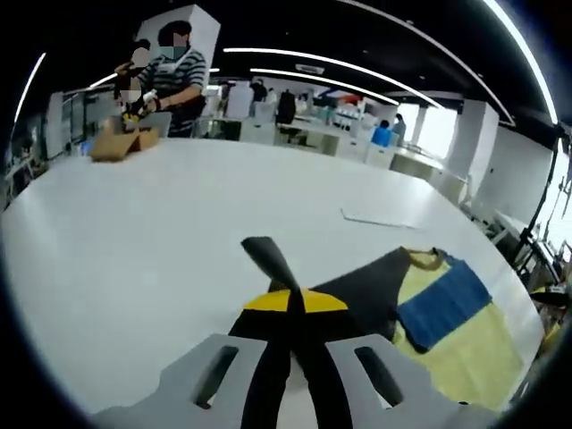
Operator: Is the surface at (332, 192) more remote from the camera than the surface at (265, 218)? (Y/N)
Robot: Y
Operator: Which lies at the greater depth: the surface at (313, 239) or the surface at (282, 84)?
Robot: The surface at (282, 84)
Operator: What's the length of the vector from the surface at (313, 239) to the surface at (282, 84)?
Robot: 609.3 cm
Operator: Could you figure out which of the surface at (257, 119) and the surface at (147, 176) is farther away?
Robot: The surface at (257, 119)
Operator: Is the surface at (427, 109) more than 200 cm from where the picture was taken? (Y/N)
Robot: Y
